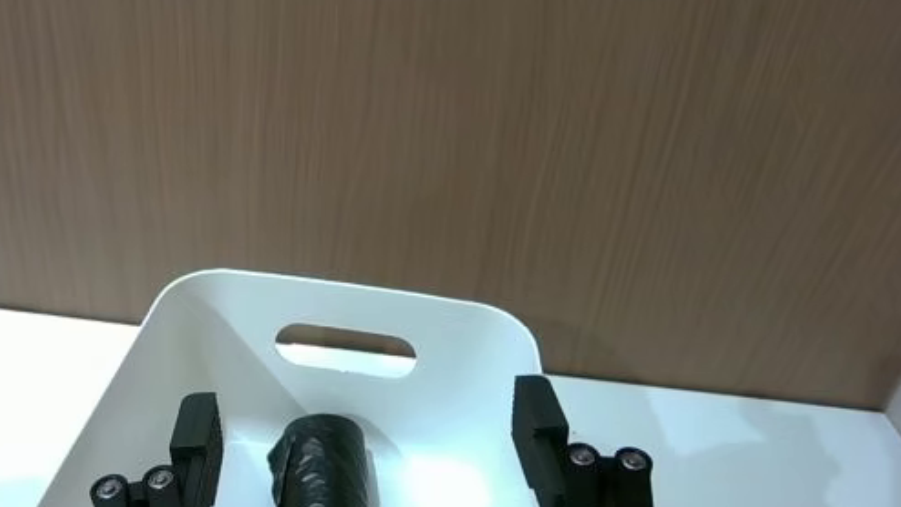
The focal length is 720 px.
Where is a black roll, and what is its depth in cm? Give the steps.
Pixel: (320, 464)
Edge pixels: (272, 493), (367, 486)
Size in the image = sqrt((367 - 272)^2 + (493 - 486)^2) = 95 px
Real size: about 5.0 cm
Depth = focal length * real size / size in the image = 720 * 5.0 / 95 = 37.9 cm
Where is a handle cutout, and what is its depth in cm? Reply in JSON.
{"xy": [314, 345], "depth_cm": 51.4}
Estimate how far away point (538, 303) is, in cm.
47.7
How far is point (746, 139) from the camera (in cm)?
40.6
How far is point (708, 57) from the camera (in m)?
0.386
